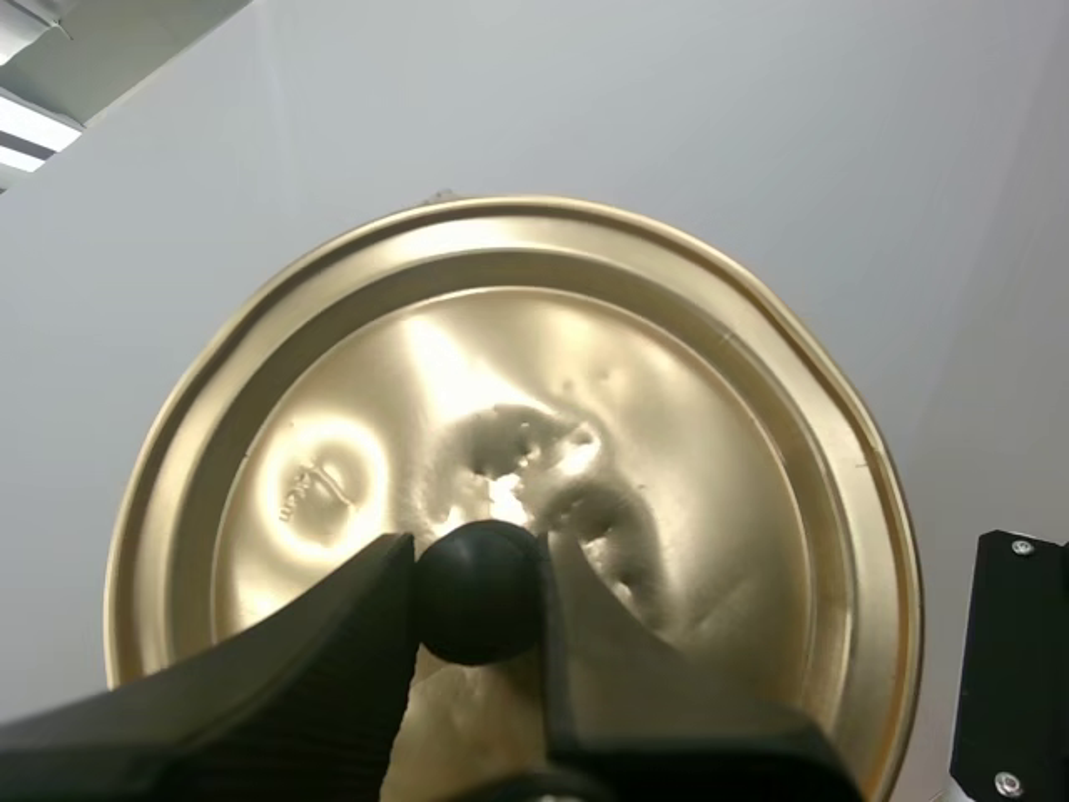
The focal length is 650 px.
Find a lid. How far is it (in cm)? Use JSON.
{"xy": [540, 363], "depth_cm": 14.6}
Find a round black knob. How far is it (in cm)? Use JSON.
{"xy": [476, 577], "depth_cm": 11.8}
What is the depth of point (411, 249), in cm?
14.5
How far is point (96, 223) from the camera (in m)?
0.39
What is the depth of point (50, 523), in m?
0.42
